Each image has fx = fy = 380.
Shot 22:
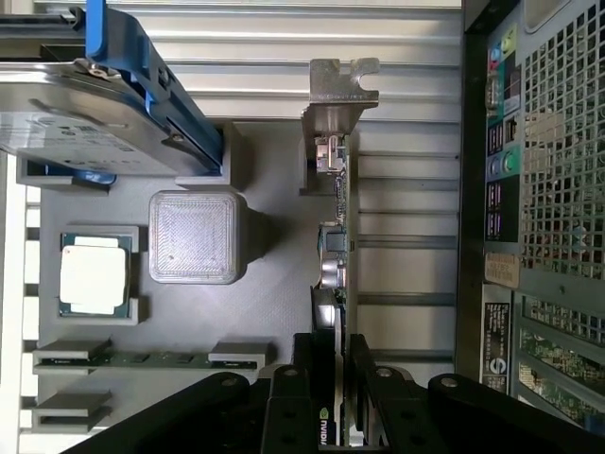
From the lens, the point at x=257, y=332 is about 25 centimetres away.
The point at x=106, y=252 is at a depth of 24 centimetres.
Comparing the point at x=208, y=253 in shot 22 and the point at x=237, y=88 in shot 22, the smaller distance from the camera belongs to the point at x=208, y=253 in shot 22.
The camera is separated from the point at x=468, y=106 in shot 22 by 23 centimetres.
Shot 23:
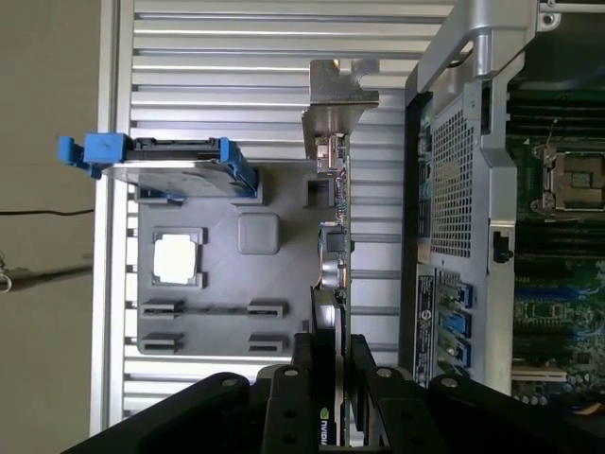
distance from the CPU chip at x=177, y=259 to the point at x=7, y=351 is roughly 127 centimetres
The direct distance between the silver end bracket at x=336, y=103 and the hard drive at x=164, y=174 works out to 18 centimetres.
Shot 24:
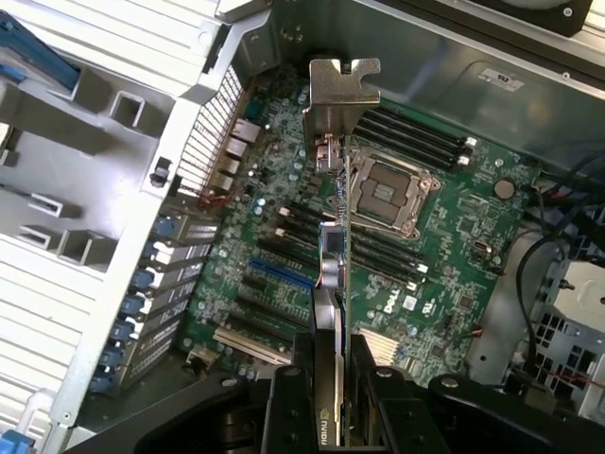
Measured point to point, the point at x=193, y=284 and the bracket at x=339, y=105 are 29 centimetres apart.
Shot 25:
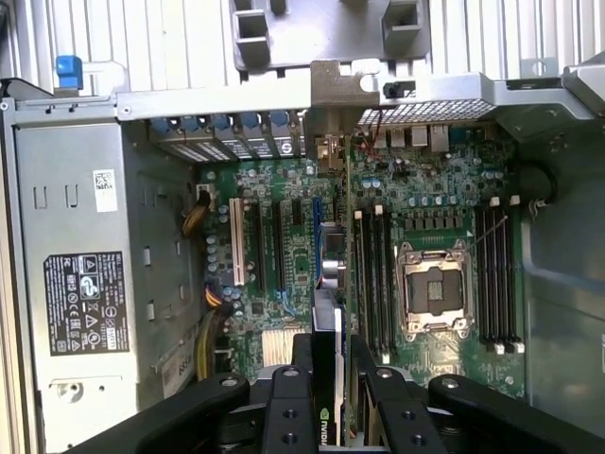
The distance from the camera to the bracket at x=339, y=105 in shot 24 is 13 centimetres.
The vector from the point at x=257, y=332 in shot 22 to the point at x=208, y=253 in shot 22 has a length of 15 centimetres.
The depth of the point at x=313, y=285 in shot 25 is 38 centimetres.
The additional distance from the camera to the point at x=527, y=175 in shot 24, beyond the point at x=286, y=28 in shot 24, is 8 centimetres.
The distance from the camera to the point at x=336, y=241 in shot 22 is 16 centimetres.
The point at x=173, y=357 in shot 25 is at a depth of 30 centimetres.
